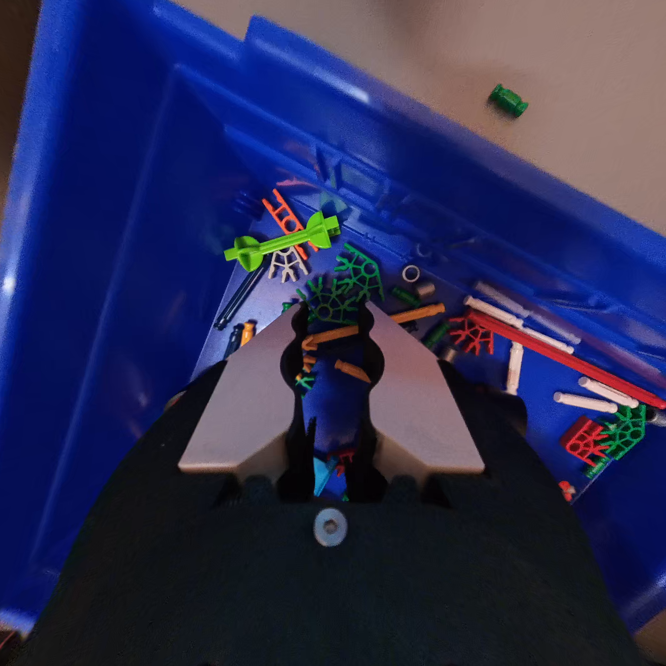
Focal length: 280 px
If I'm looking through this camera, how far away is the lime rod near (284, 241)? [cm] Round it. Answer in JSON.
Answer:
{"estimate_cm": 14}
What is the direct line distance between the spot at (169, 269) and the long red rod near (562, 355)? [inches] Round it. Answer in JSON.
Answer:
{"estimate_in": 8}
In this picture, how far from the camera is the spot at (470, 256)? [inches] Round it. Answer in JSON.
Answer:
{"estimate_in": 4}
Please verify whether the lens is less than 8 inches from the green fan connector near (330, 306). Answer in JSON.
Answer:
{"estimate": true}
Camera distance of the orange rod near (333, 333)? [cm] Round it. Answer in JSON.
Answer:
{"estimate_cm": 16}
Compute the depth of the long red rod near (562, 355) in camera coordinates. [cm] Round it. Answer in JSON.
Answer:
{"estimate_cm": 15}
